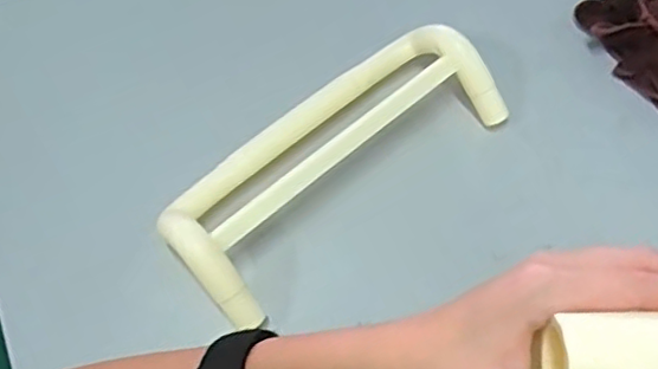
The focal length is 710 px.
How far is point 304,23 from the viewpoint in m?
0.94

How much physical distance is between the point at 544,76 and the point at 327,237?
0.912ft

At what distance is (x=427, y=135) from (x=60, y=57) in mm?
457

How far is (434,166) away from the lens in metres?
0.66

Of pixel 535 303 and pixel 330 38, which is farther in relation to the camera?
pixel 330 38

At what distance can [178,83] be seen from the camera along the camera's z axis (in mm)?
943

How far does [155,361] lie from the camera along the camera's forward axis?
0.34m

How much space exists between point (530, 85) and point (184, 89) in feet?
1.53

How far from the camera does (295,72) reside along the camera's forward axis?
0.99 metres

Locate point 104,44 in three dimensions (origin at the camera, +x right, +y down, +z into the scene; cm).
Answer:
(-26.8, -16.8, 86.3)

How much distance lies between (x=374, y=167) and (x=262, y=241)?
0.416ft

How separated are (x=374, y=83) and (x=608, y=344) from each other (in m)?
0.46

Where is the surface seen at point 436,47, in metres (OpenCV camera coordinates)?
(0.100, -0.127, 0.660)

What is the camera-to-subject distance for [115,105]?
942mm

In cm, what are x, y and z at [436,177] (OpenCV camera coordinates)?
(10.0, -0.6, 65.8)

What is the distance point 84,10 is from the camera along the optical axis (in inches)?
32.04

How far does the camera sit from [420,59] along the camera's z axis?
0.67m

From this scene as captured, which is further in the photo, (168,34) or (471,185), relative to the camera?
(168,34)

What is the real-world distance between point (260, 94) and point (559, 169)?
1.555 feet

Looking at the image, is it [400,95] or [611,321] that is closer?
[611,321]

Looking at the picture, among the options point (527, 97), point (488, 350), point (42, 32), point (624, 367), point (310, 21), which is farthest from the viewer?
point (310, 21)

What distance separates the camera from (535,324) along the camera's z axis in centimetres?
25.8

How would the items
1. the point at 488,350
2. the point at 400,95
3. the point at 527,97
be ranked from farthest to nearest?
the point at 527,97 → the point at 400,95 → the point at 488,350
